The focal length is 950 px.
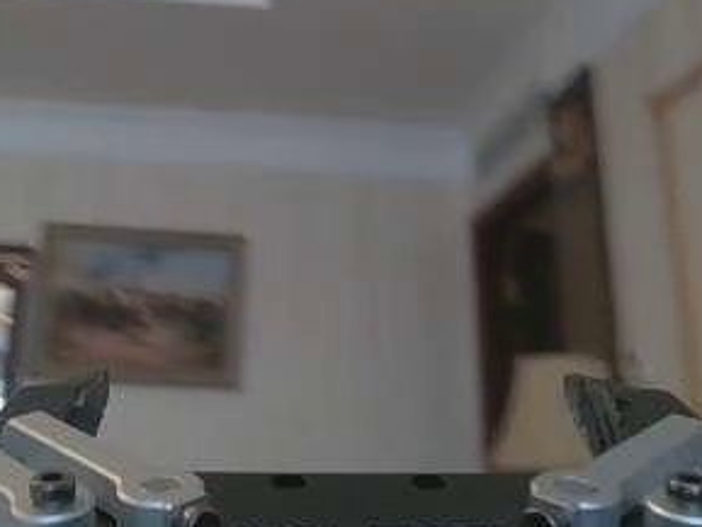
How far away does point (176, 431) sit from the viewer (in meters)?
3.540

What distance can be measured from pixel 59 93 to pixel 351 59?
115.4cm

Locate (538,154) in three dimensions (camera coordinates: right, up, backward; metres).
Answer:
(0.645, 0.382, -3.311)

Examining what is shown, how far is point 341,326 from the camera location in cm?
376.7

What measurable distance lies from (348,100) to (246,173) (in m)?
0.513

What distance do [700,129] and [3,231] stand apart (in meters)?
2.513

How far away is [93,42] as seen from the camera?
3194 millimetres

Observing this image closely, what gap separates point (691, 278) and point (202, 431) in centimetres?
191.1

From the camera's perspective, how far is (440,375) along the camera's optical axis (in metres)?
3.799

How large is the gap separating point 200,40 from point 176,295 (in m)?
1.013

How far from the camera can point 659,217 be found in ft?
8.238

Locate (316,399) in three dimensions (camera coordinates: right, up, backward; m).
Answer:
(-0.133, -0.511, -3.677)

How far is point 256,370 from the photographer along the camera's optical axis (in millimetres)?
3659

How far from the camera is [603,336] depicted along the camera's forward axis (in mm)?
2793

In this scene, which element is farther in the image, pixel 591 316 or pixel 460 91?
pixel 460 91

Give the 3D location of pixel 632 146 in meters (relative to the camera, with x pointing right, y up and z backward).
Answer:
(0.779, 0.327, -2.662)

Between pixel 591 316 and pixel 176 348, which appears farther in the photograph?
pixel 176 348

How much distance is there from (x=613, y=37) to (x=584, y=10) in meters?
0.185

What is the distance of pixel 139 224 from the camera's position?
369.5cm

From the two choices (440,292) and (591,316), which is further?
(440,292)

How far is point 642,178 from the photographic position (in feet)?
8.528
